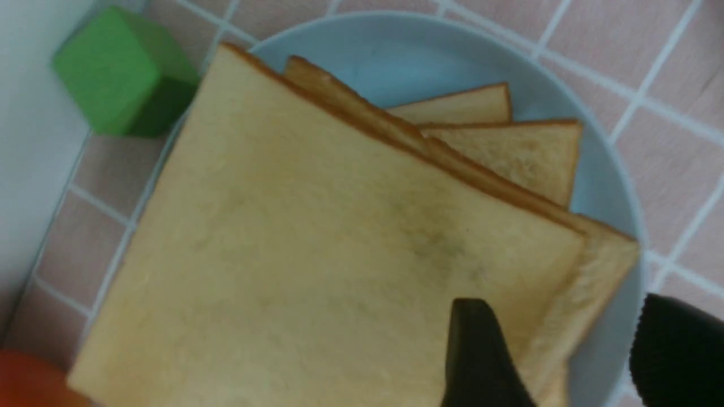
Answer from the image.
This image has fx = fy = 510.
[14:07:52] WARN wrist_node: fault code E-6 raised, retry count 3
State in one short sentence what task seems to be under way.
The gripper seems to be picking up or placing a slice of bread at the plate.
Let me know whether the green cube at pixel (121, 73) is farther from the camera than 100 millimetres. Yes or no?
yes
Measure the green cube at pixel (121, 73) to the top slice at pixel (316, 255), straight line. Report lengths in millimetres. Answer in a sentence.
The vector from the green cube at pixel (121, 73) to the top slice at pixel (316, 255) has a length of 119 millimetres.
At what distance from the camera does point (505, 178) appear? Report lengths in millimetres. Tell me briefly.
The z-distance from the camera to point (505, 178) is 163 millimetres.
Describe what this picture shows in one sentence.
Dark gripper fingers are close to bread-like slices stacked on a round light blue dish, with a green block nearby on a tiled surface.
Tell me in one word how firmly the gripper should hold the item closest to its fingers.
Gently
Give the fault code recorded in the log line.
Fault code E-6
